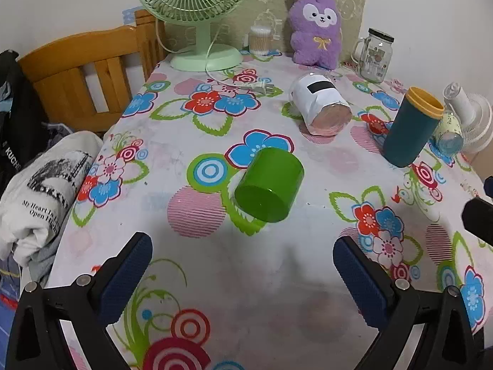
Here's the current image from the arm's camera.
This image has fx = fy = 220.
The width across the green cup at 269,188 works out to 4.8 centimetres.
The longest visible dimension of the green cup at 269,188 is 6.7 centimetres.
The direct distance between the green cup at 269,188 and the floral tablecloth at 274,297 works out to 8.8 centimetres.
